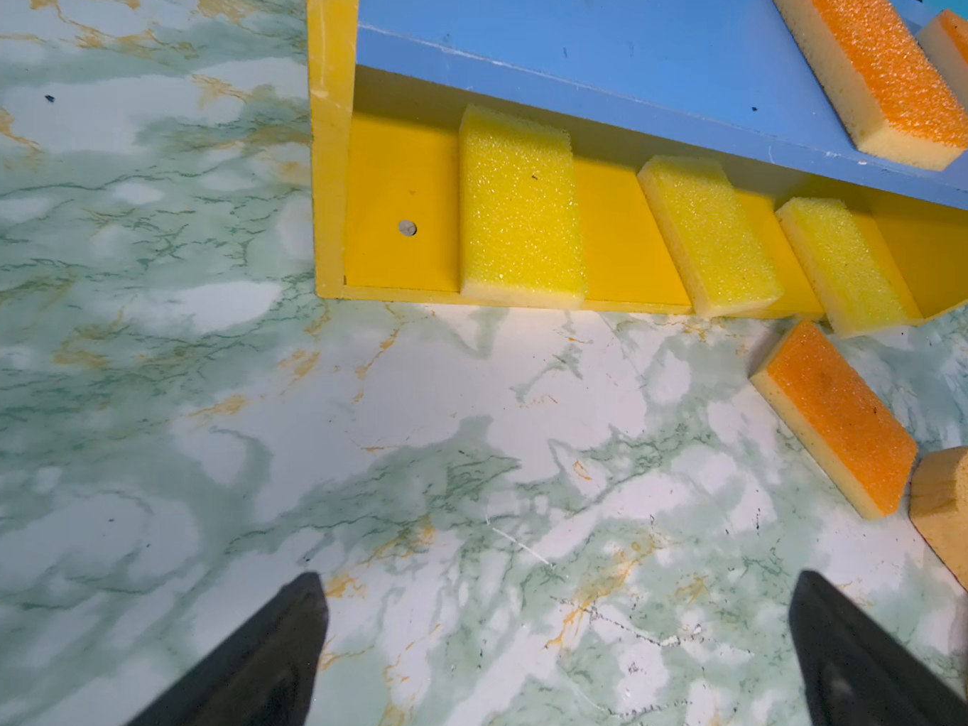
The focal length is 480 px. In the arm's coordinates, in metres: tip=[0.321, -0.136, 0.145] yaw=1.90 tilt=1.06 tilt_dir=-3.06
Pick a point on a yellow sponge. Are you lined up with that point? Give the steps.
Yellow sponge: at (519, 197)
Going straight down, the gripper lands at: (420, 616)
Offset right in the image ≈ 0.023 m
Offset up in the image ≈ 0.197 m
Image right, in the arm's axes = (cos(yaw), sin(yaw)) = (cos(1.90), sin(1.90)) = (-0.323, 0.946)
Image up, in the arm's axes = (-sin(yaw), cos(yaw)) = (-0.946, -0.323)
Move = offset right * image right + offset up * image up = 0.023 * (-0.323, 0.946) + 0.197 * (-0.946, -0.323) = (-0.194, -0.042) m
Goal = tip + move = (0.321, -0.136) + (-0.194, -0.042) = (0.127, -0.178) m
Distance to move = sqrt((-0.194)^2 + (-0.042)^2) = 0.198 m
Lined up (within 0.02 m)? 0.198 >= 0.02, so no
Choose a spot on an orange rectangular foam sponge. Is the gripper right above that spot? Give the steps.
Orange rectangular foam sponge: at (807, 381)
Going straight down, the gripper lands at: (420, 616)
Offset right in the image ≈ 0.244 m
Offset up in the image ≈ 0.134 m
Image right, in the arm's axes = (cos(yaw), sin(yaw)) = (cos(1.90), sin(1.90)) = (-0.323, 0.946)
Image up, in the arm's axes = (-sin(yaw), cos(yaw)) = (-0.946, -0.323)
Move = offset right * image right + offset up * image up = 0.244 * (-0.323, 0.946) + 0.134 * (-0.946, -0.323) = (-0.206, 0.188) m
Goal = tip + move = (0.321, -0.136) + (-0.206, 0.188) = (0.115, 0.052) m
Distance to move = sqrt((-0.206)^2 + 0.188^2) = 0.279 m
Lined up (within 0.02 m)? 0.279 >= 0.02, so no
